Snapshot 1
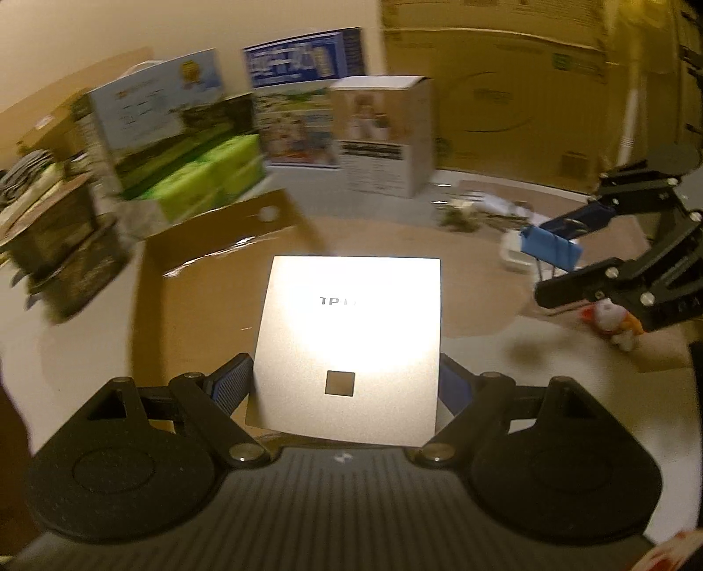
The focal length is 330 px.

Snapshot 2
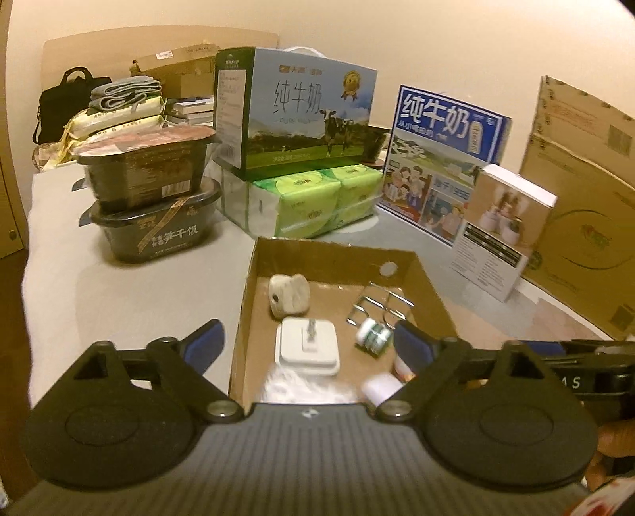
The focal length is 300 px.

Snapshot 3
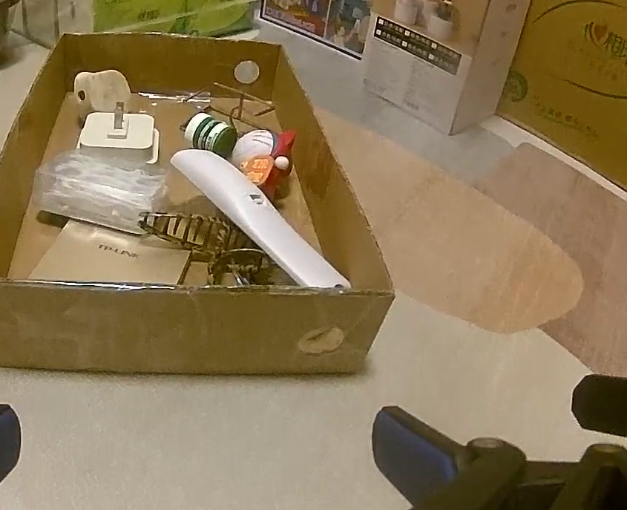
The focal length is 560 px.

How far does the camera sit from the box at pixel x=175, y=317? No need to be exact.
roughly 252 mm

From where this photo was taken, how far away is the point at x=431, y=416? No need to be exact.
roughly 303 mm

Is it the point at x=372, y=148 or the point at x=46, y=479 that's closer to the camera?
the point at x=46, y=479

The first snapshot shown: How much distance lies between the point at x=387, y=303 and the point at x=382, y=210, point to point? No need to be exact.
roughly 364 mm

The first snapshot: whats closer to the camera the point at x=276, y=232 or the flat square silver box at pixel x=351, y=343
the flat square silver box at pixel x=351, y=343

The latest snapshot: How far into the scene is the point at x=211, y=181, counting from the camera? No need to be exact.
roughly 342 mm

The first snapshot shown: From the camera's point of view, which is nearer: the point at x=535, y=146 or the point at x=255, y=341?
the point at x=255, y=341

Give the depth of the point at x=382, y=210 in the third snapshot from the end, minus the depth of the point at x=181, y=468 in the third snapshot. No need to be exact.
243 mm

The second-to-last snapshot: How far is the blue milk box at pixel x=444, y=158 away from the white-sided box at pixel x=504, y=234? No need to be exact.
roughly 194 mm

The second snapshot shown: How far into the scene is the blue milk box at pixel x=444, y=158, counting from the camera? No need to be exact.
roughly 500 mm

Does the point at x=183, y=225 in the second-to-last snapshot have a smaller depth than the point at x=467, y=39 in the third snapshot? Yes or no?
yes

